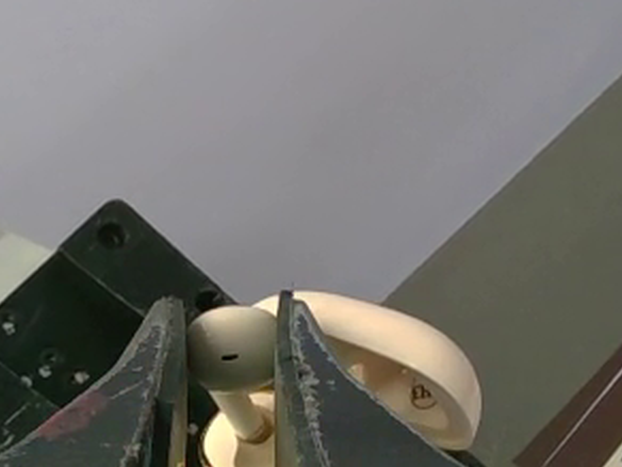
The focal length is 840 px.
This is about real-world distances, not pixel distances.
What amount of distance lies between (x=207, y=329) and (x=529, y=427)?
0.437 m

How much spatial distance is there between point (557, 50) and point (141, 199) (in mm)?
413

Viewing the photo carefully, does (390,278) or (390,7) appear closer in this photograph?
(390,7)

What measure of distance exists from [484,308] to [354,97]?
0.696ft

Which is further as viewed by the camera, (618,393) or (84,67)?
(84,67)

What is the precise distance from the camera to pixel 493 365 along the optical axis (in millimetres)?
598

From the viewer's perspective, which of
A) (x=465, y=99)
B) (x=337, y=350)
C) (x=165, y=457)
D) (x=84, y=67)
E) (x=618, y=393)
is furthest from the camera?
(x=465, y=99)

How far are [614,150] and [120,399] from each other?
66.2 centimetres

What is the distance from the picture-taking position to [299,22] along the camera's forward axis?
0.687 m

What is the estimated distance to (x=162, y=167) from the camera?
0.674m

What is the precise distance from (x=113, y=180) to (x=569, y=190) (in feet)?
1.208

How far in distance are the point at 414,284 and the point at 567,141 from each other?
0.605 feet

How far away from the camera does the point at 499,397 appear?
1.881 ft

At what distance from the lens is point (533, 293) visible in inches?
24.75

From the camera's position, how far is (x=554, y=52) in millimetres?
791

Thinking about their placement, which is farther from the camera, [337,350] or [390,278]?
[390,278]

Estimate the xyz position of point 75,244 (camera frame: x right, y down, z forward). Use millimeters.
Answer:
(-60, 3, 211)

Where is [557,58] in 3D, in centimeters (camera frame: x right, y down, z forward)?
(23.1, -16.5, 79.4)

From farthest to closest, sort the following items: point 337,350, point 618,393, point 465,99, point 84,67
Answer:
point 465,99 > point 84,67 > point 618,393 > point 337,350

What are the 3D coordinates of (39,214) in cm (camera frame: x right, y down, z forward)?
(-21.4, -1.5, 64.5)

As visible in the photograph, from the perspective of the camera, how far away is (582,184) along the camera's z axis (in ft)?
2.252

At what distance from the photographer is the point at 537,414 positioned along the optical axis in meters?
0.544

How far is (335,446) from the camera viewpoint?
0.085 meters
